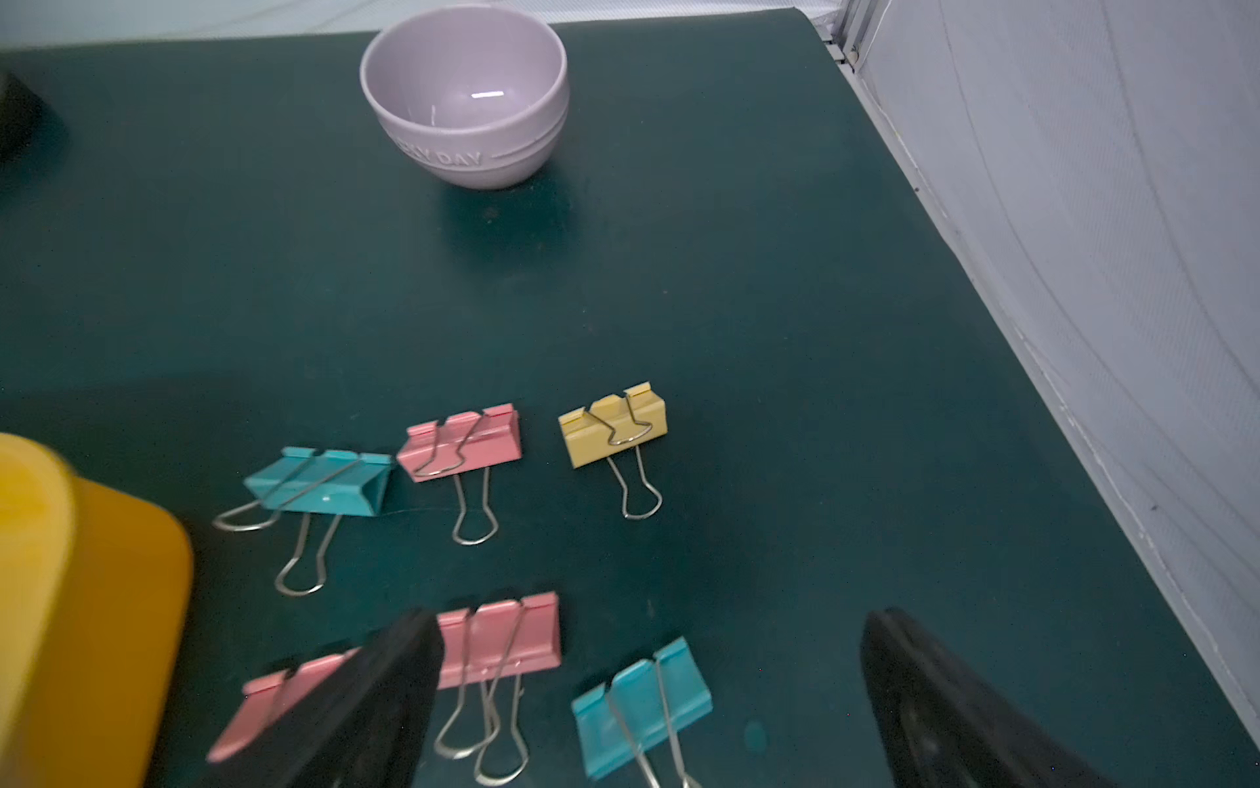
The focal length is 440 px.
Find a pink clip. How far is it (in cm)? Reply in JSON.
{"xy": [474, 441], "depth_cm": 21.5}
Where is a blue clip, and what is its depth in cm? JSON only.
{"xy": [632, 693], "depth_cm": 17.8}
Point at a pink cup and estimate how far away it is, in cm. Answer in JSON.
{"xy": [466, 72], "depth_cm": 29.9}
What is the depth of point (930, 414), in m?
0.257
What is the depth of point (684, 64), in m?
0.396
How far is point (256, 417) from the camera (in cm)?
22.7
